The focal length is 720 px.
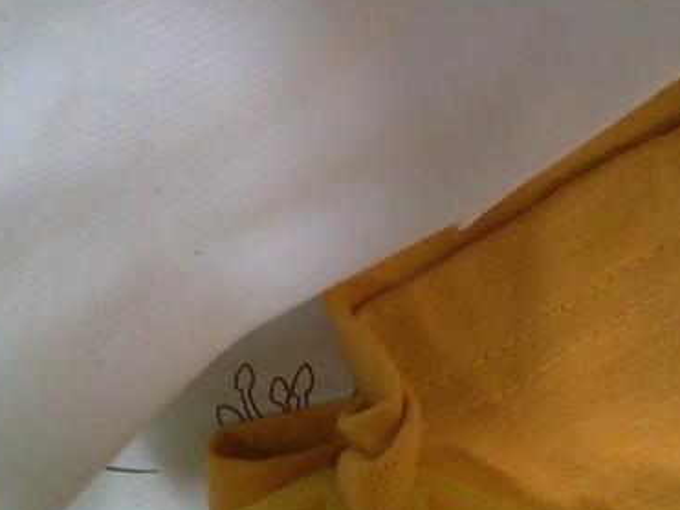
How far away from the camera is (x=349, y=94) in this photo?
62 millimetres

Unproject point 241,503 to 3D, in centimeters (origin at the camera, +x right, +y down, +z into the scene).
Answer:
(-1.2, 3.1, 8.9)

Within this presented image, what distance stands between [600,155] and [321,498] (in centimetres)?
5.8

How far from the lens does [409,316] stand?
9.6cm

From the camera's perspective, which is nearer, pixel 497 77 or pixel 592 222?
pixel 497 77

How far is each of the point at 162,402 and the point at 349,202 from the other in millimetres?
30

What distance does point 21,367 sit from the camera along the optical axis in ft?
0.212

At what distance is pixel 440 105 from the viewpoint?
65 millimetres

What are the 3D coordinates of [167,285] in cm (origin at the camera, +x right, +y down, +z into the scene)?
(-1.6, 0.3, 6.8)

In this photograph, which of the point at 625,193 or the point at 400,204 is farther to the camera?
the point at 625,193

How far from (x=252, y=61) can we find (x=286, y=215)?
1.6 centimetres

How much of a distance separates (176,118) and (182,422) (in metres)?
0.050

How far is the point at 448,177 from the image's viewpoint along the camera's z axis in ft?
0.231

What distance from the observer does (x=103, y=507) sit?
3.79 inches

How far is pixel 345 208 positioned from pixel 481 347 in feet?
0.127

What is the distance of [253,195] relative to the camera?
2.58 inches

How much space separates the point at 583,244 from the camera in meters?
0.098

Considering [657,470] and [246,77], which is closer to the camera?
[246,77]

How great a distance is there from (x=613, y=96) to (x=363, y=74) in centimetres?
2.5

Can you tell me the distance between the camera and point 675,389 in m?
0.106

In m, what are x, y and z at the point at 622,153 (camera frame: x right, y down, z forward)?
(0.039, -0.014, 0.097)
